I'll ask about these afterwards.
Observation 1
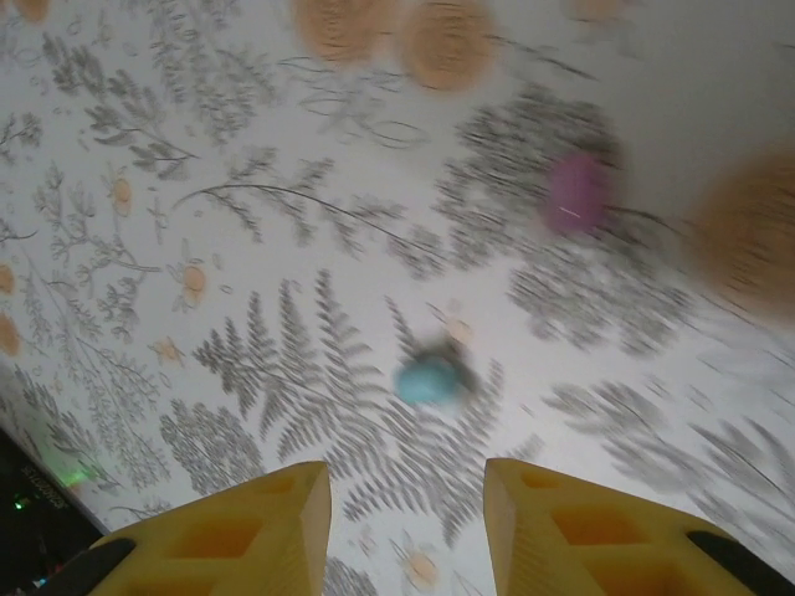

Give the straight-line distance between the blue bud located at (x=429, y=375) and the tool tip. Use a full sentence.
The blue bud located at (x=429, y=375) sits 7.1 cm from the gripper's fingertips.

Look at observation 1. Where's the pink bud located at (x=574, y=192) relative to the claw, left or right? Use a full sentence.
The pink bud located at (x=574, y=192) lies to the gripper's right.

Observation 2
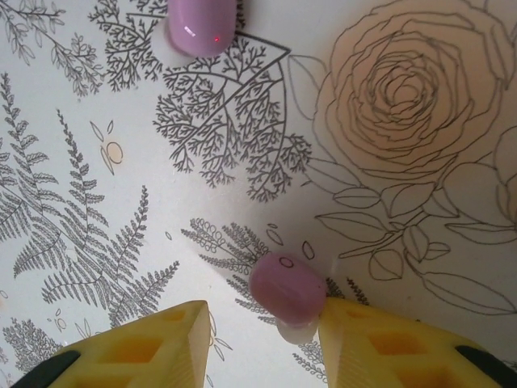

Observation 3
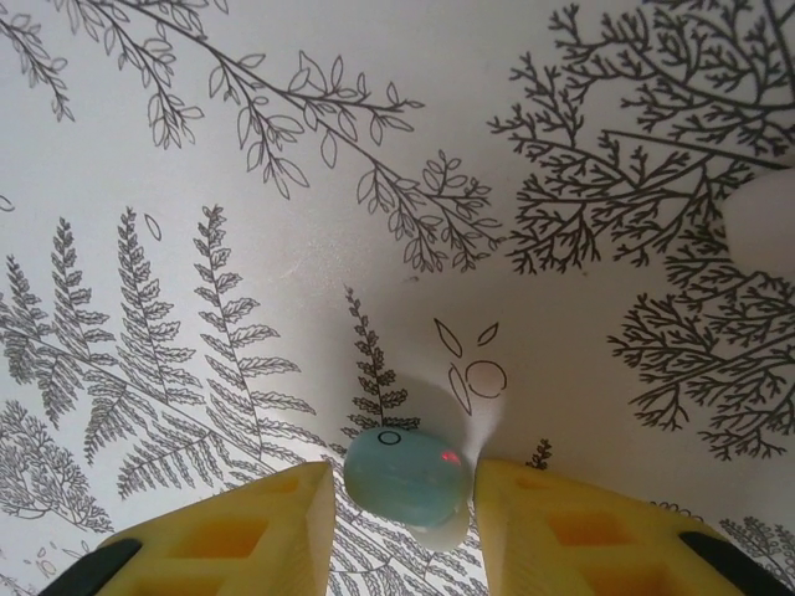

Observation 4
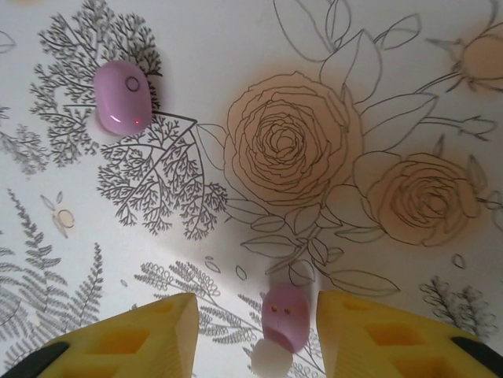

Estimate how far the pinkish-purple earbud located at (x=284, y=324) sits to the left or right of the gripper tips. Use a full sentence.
The left-right offset of the pinkish-purple earbud located at (x=284, y=324) with respect to the end effector is 0.8 cm right.

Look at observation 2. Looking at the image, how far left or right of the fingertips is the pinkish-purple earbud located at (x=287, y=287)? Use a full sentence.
Taken left-right from the claw, the pinkish-purple earbud located at (x=287, y=287) is located 0.6 cm right.

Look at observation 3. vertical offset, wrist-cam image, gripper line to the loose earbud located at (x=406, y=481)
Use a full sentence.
On the wrist cam picture, the loose earbud located at (x=406, y=481) is away from where the fingers aim, vertically, by 0.8 cm up.

